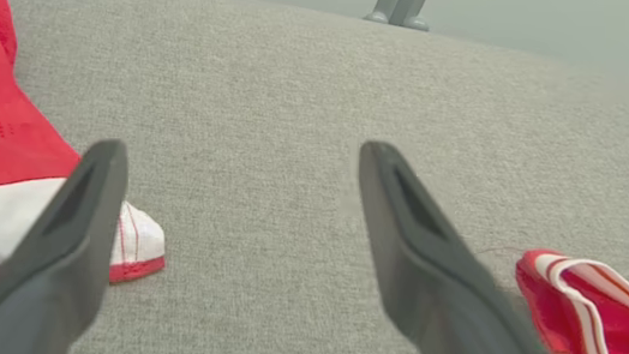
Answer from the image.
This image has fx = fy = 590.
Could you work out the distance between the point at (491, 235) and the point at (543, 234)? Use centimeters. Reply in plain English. A straight line from the point at (491, 235) to the point at (543, 234) would be 3.5 cm long.
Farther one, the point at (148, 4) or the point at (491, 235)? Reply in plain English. In this photo, of the point at (148, 4) and the point at (491, 235), the more distant one is the point at (148, 4).
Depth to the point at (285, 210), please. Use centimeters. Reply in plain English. From the look of it, the point at (285, 210) is 29.0 cm from the camera.
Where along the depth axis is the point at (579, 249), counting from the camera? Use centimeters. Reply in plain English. The point at (579, 249) sits 34.3 cm from the camera.
